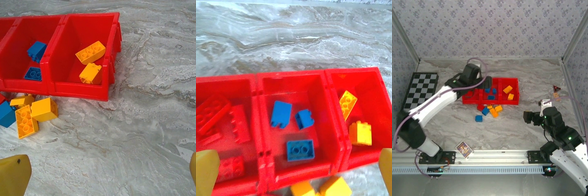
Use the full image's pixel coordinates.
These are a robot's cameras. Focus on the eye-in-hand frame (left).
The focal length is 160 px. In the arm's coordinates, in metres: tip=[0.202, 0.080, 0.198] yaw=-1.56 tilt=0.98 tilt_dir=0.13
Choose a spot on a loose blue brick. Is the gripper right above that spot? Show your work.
Loose blue brick: at (3, 114)
Spot straight below the gripper: (131, 181)
Error right in the image ≈ -0.238 m
Error up in the image ≈ 0.122 m
Image right, in the arm's axes = (cos(yaw), sin(yaw)) = (cos(-1.56), sin(-1.56)) = (0.011, -1.000)
Image up, in the arm's axes = (-sin(yaw), cos(yaw)) = (1.000, 0.011)
Move = error right × image right + error up × image up = -0.238 × (0.011, -1.000) + 0.122 × (1.000, 0.011) = (0.119, 0.239) m
New position = tip + move = (0.202, 0.080) + (0.119, 0.239) = (0.321, 0.319) m
Distance to move = √(0.119² + 0.239²) = 0.267 m
Lined up (within 0.02 m)? 0.267 ≥ 0.02, so no
